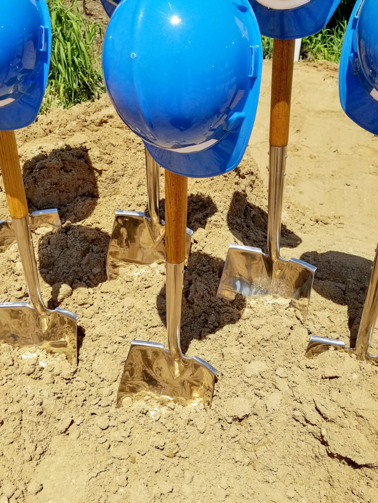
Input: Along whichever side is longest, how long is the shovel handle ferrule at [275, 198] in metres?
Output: The longest measurement of the shovel handle ferrule at [275, 198] is around 0.26 meters.
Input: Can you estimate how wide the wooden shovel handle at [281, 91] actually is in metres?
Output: A grasp on the wooden shovel handle at [281, 91] requires a jaw opening of about 0.04 meters.
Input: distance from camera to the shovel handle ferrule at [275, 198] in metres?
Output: The shovel handle ferrule at [275, 198] lies at roughly 1.74 meters from the camera.
